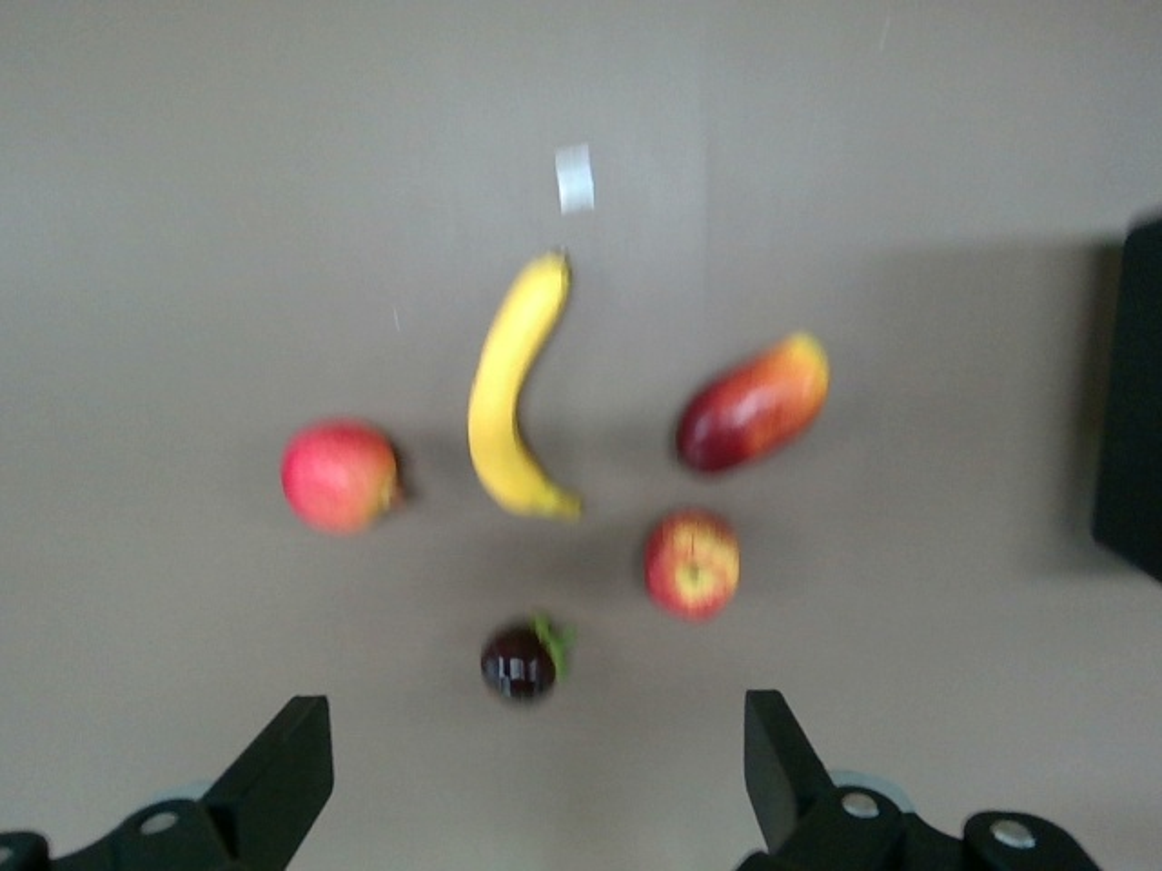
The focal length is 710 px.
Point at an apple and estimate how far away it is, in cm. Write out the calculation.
Pixel: (690, 563)
Opposite edges: (691, 510), (691, 619)
Span in pixels = 619 - 510 = 109 px
True span ≈ 7.9 cm
Depth = focal length · true span / span in pixels = 710 · 7.9 / 109 = 51.5 cm
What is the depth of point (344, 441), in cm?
49.2
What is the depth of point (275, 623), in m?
0.579
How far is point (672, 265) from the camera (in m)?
0.502
